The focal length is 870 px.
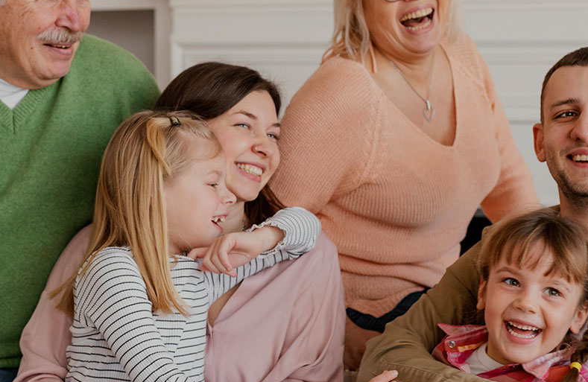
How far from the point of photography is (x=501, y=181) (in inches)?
86.6

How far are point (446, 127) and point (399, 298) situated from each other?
0.42 metres

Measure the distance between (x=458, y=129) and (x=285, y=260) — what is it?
0.58 m

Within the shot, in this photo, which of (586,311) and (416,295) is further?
(416,295)

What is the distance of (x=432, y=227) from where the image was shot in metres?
2.00

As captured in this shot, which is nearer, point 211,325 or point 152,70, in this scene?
point 211,325

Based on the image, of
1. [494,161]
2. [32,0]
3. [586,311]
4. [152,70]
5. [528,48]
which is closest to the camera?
[586,311]

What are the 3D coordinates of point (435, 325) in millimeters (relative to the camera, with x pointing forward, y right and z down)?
(1608, 261, 249)

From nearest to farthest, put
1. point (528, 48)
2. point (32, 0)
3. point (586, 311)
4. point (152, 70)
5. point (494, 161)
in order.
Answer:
point (586, 311) → point (32, 0) → point (494, 161) → point (528, 48) → point (152, 70)

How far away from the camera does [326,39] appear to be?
287 cm

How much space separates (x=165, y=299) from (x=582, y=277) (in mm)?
693

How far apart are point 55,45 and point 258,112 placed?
0.44m

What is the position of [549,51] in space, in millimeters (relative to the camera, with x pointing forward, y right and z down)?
(2732, 805, -439)

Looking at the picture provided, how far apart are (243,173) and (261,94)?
182 millimetres

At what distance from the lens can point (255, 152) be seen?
1712 millimetres

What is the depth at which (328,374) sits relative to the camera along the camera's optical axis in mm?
1625

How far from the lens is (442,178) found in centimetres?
193

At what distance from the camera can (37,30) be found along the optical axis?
1.73 metres

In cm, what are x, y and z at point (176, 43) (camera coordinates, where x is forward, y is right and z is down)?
(296, -40, -50)

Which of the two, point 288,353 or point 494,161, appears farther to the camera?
point 494,161

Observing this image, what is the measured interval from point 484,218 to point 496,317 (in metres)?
1.15

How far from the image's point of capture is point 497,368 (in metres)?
1.46

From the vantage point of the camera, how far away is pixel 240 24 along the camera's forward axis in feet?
9.59
